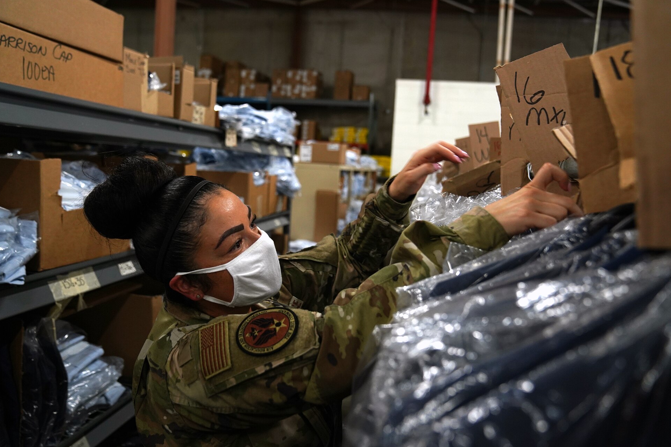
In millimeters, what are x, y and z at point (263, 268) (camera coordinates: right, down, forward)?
(-171, 108, 1183)

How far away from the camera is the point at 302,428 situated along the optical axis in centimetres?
106

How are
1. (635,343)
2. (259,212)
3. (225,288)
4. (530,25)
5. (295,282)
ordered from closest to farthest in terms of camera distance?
(635,343) < (225,288) < (295,282) < (259,212) < (530,25)

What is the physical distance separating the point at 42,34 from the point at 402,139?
3.48 m

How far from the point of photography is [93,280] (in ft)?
5.72

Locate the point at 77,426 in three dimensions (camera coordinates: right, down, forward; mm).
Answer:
(-941, 742, 1827)

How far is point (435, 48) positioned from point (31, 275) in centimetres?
710

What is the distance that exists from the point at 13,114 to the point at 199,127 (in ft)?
3.91

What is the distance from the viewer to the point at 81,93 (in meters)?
1.68

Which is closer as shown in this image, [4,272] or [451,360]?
[451,360]

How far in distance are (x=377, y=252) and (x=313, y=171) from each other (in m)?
3.68

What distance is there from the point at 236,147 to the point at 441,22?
5.69 meters

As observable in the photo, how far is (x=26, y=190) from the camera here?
156 cm

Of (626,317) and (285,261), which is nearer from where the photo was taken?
(626,317)

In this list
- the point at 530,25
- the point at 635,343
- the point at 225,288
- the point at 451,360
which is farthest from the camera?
the point at 530,25

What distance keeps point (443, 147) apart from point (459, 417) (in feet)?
2.52

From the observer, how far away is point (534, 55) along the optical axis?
33.6 inches

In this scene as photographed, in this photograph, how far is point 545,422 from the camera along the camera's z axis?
428 mm

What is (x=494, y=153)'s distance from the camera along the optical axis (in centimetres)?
124

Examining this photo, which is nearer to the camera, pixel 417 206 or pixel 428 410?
pixel 428 410

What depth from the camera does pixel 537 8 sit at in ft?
23.3

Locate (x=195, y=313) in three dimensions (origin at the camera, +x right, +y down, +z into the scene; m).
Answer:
(-0.33, 0.21, 1.17)

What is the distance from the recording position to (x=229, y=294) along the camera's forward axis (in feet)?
3.84
